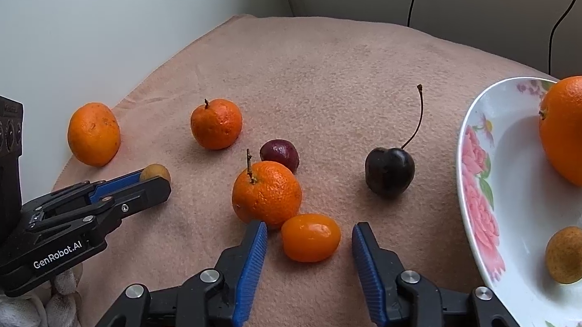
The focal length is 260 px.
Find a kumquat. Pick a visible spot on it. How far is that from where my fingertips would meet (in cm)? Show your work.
Where the fingertips would meet: pixel (308, 234), depth ≈ 12.9 cm
Kumquat: pixel (311, 237), depth ≈ 11.3 cm
Forward = object depth − fingertip depth = 11.3 − 12.9 = -1.6 cm
Right of the fingertips ≈ 0.1 cm
Down from the fingertips ≈ -0.3 cm
Distance = √(forward² + right² + down²) = √((-1.6)² + 0.1² + (-0.3)²) = 1.6 cm
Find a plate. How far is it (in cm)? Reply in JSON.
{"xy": [477, 192], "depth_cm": 9.5}
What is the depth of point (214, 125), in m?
0.173
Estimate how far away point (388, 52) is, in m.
0.213
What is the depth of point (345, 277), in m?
0.113
